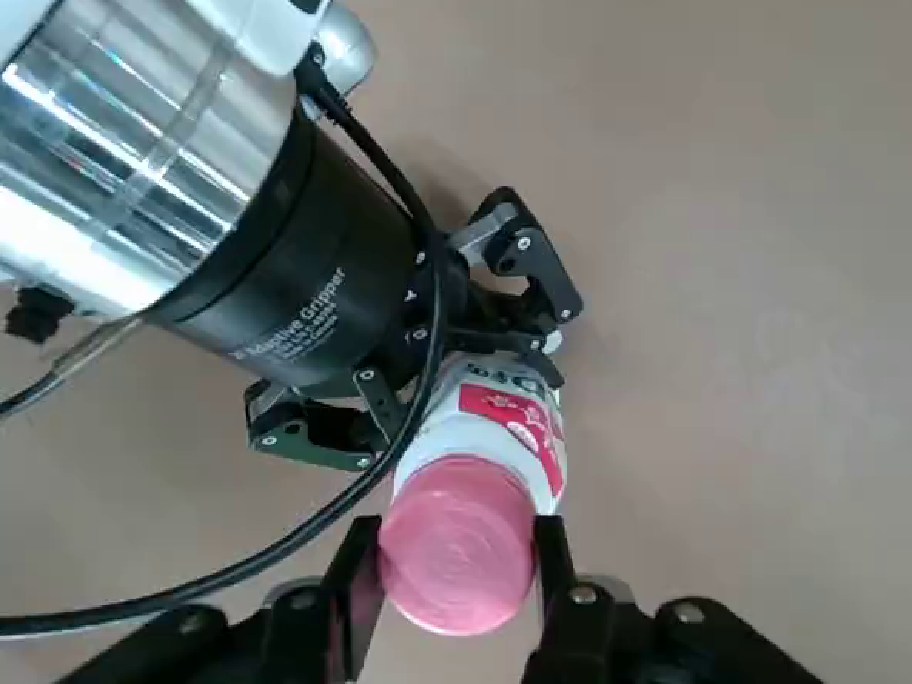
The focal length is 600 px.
what's the side-to-side gap from the fingers to the red-pink label at (510, 415)
Answer in cm.
1.3 cm to the right
The distance from the gripper fingertips to the pink cap at (455, 543) is what? Answer in cm.
1.6 cm
End effector frame, image vertical: up or down toward the red-pink label at (510, 415)?
(A) up
(B) down
(A) up
Along the gripper's pointing direction, how far is the fingertip plane from the red-pink label at (510, 415)?
(A) 1.2 cm
(B) 3.8 cm
(C) 6.8 cm
(D) 2.2 cm
(B) 3.8 cm
